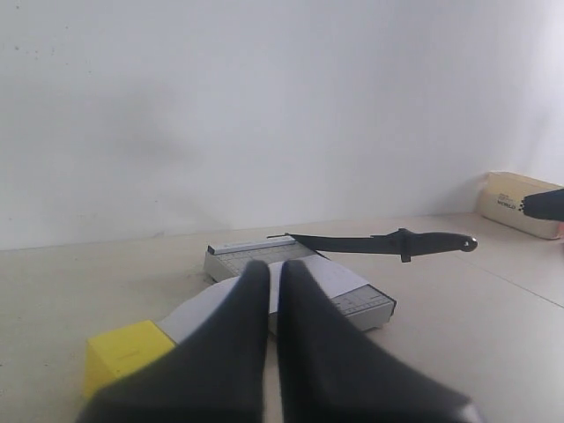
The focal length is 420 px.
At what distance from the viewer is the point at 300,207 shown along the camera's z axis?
3.077 feet

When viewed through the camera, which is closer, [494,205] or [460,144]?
[460,144]

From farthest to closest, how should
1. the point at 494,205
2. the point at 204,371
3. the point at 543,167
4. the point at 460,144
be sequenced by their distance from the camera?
the point at 543,167 → the point at 494,205 → the point at 460,144 → the point at 204,371

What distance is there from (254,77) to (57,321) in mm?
486

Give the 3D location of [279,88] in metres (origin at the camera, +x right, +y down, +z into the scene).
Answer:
(0.008, -0.194, 0.791)

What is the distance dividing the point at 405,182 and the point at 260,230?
1.548 ft

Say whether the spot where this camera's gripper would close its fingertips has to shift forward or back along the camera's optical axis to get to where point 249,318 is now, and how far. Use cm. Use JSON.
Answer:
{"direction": "back", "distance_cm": 3.8}

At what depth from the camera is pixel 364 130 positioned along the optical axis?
96.8 cm

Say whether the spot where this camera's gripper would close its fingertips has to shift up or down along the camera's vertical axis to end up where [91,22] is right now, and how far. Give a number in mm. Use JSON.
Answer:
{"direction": "up", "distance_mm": 259}

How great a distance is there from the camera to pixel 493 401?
1.603 ft

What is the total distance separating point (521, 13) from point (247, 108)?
86.6 cm

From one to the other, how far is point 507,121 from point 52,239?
1283 mm

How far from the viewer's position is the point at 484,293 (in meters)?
0.78

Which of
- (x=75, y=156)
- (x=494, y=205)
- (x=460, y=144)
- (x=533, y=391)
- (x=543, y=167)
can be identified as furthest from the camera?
(x=543, y=167)

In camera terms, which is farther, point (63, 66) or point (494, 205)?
point (494, 205)

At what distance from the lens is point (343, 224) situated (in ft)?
3.30

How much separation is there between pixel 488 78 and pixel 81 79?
104.7 centimetres

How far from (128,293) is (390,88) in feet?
2.34

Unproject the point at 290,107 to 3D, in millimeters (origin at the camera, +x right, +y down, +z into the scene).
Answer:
(29, -166, 821)

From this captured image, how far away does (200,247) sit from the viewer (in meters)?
0.74

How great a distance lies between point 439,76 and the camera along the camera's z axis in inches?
41.36

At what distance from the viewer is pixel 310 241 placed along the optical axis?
0.73 metres

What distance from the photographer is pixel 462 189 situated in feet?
4.30

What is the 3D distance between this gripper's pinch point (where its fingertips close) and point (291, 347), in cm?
3.6

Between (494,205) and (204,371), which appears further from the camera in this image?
(494,205)

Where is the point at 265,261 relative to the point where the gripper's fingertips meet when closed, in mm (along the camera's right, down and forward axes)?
(-15, 76, 524)

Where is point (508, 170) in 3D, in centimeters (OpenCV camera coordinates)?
(78.4, -7.5, 144.5)
